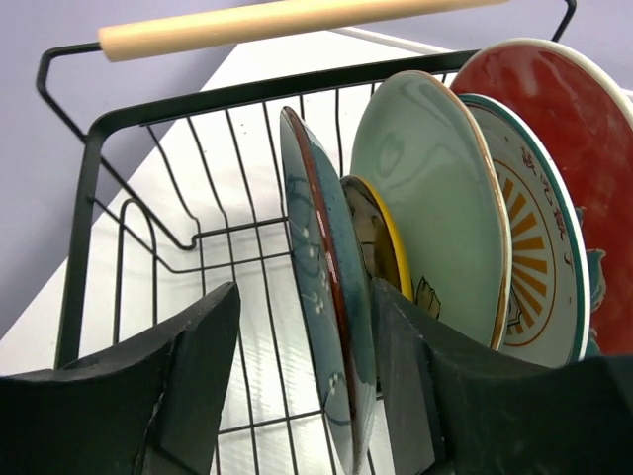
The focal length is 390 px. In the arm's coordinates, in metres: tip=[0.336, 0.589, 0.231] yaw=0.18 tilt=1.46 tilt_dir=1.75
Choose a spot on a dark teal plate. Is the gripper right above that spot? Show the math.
Dark teal plate: pixel (343, 301)
Going straight down, the gripper lands at: (326, 395)
Gap right in the image ≈ 0.014 m
Gap up in the image ≈ -0.005 m (as if seen from straight overhead; perspective puts the point's pixel above the landing spot)
Image right, in the arm's axes = (cos(yaw), sin(yaw)) = (cos(0.18), sin(0.18)) = (0.984, 0.179)
Image up, in the arm's axes = (-sin(yaw), cos(yaw)) = (-0.179, 0.984)
Move = gap right × image right + gap up × image up = 0.014 × (0.984, 0.179) + (-0.005) × (-0.179, 0.984) = (0.015, -0.002) m
Target = tip + move = (0.336, 0.589) + (0.015, -0.002) = (0.351, 0.587) m
Length of the move = √(0.015² + (-0.002)²) = 0.015 m
Lined up (within 0.02 m)? 0.015 < 0.02, so yes
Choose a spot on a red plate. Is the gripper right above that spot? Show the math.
Red plate: pixel (579, 113)
Going straight down, the gripper lands at: (326, 395)
Gap right in the image ≈ 0.122 m
Gap up in the image ≈ 0.073 m
Image right, in the arm's axes = (cos(yaw), sin(yaw)) = (cos(0.18), sin(0.18)) = (0.984, 0.179)
Image up, in the arm's axes = (-sin(yaw), cos(yaw)) = (-0.179, 0.984)
Move = gap right × image right + gap up × image up = 0.122 × (0.984, 0.179) + 0.073 × (-0.179, 0.984) = (0.107, 0.094) m
Target = tip + move = (0.336, 0.589) + (0.107, 0.094) = (0.443, 0.683) m
Length of the move = √(0.107² + 0.094²) = 0.142 m
Lined up (within 0.02 m)? 0.142 ≥ 0.02, so no
